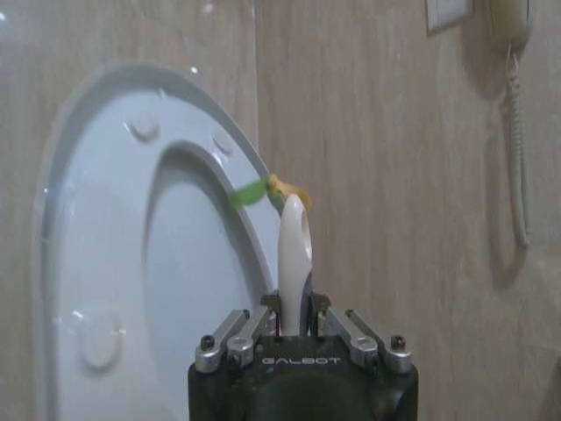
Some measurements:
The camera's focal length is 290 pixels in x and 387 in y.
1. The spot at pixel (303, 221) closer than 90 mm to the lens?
no
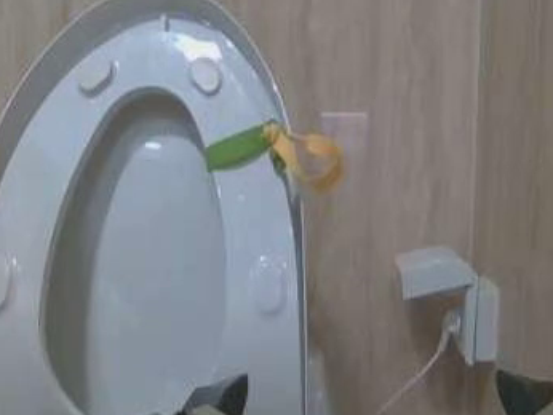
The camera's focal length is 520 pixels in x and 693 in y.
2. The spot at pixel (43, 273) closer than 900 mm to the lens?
yes
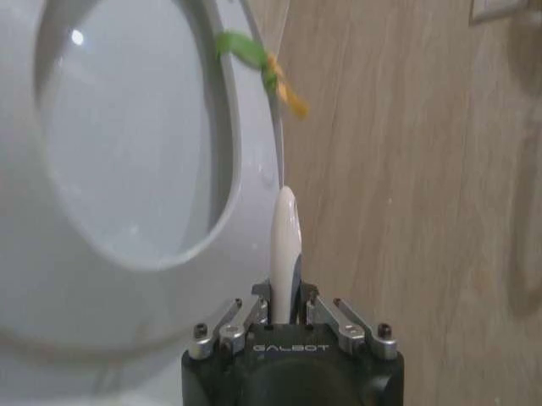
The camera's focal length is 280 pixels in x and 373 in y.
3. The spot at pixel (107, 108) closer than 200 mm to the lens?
no
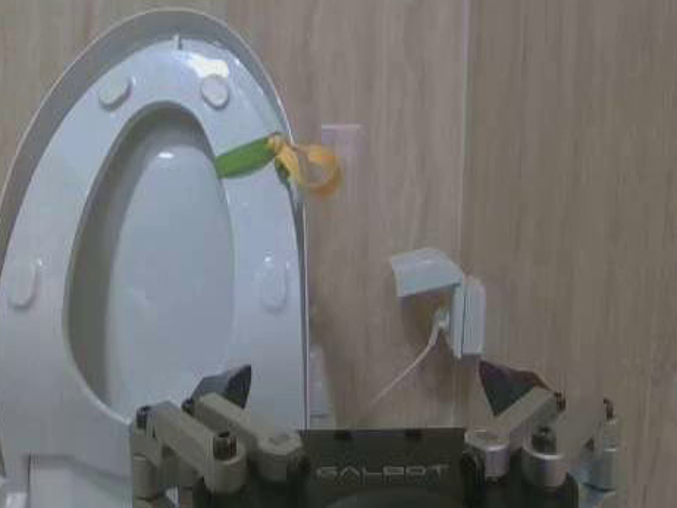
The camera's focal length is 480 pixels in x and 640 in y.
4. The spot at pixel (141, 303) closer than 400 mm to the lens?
no
